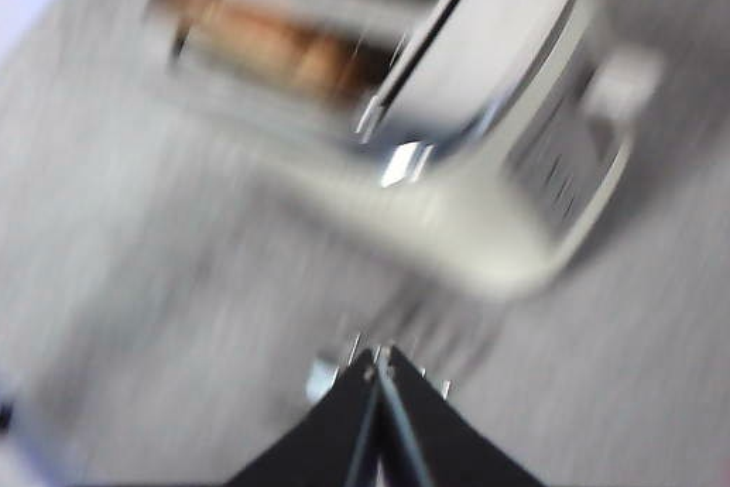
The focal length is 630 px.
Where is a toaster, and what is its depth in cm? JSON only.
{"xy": [475, 153], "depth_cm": 25.9}
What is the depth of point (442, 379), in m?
0.405
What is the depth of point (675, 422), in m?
0.339
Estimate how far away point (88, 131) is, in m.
0.689
